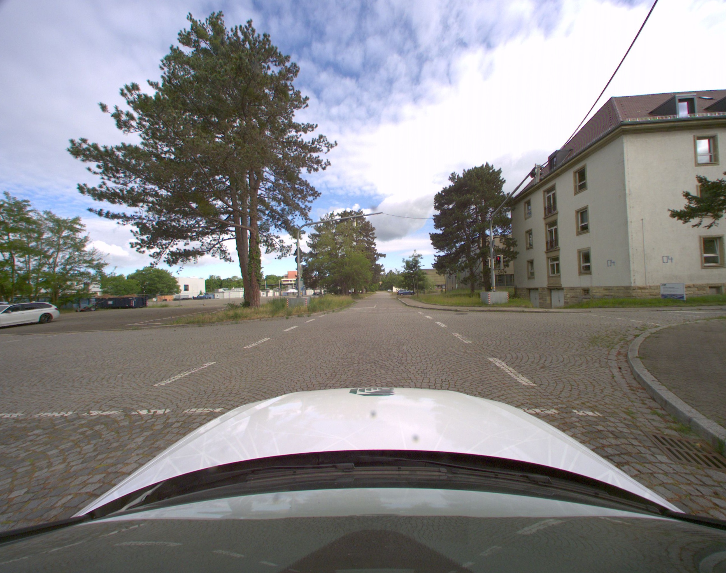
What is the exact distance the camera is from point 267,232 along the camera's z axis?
25.4 metres

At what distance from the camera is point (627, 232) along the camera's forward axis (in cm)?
1891

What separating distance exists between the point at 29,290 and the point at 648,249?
47.2 metres

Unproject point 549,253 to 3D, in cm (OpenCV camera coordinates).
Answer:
(1864, -319, 2798)

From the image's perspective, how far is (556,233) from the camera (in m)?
27.1

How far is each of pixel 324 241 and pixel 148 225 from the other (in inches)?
1354

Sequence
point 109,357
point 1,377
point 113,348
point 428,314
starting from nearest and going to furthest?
point 1,377, point 109,357, point 113,348, point 428,314

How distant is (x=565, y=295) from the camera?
2569cm

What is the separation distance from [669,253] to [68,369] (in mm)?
30349

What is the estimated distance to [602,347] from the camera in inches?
260

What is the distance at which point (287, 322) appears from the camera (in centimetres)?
1393

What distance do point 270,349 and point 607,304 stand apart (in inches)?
782

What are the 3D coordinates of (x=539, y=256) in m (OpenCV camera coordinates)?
(18.77, -3.08, 29.81)

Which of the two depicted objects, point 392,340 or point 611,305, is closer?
point 392,340

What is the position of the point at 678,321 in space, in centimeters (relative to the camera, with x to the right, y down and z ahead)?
(1133, 131, 991)

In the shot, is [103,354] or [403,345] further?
[103,354]

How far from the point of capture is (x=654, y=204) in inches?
736

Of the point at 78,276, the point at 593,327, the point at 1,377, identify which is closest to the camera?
the point at 1,377

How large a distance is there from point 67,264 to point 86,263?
2.16 m

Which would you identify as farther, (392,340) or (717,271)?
(717,271)

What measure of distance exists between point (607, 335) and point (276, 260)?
82.4ft

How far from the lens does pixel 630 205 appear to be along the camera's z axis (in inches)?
741

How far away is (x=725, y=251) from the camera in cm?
1838
